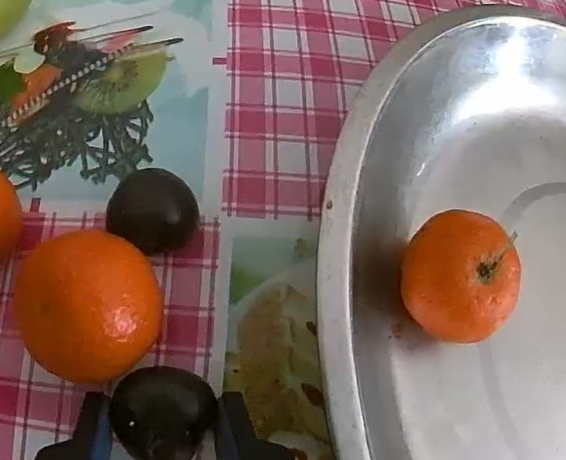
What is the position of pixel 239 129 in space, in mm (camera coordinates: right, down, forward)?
(-14, -34, 159)

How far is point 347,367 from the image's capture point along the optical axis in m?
0.101

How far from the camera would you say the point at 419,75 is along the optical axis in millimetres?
141

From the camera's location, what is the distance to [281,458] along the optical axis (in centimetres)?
9.0

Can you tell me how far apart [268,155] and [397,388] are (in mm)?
84

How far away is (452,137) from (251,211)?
79 millimetres

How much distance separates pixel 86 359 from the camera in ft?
0.340

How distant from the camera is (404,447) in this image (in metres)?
0.122

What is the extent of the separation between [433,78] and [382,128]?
0.117 feet

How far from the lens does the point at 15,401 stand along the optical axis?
11.8cm

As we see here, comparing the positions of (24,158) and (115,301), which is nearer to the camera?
(115,301)

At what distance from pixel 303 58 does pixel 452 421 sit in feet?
0.445

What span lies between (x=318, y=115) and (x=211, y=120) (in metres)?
0.038

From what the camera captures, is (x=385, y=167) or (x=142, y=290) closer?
(x=142, y=290)

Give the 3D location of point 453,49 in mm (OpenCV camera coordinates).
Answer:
(62, -62, 148)

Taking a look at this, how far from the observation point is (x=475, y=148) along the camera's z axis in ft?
0.542

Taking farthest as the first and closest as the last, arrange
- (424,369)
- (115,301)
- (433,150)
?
(433,150) → (424,369) → (115,301)

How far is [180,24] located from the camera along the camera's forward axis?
175mm

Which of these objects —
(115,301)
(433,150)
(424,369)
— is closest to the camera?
(115,301)

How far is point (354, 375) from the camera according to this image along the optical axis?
0.101m

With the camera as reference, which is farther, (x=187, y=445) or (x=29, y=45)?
(x=29, y=45)

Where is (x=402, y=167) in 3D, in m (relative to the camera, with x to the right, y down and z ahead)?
(0.038, -0.020, 0.146)

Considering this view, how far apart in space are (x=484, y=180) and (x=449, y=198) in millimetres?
19
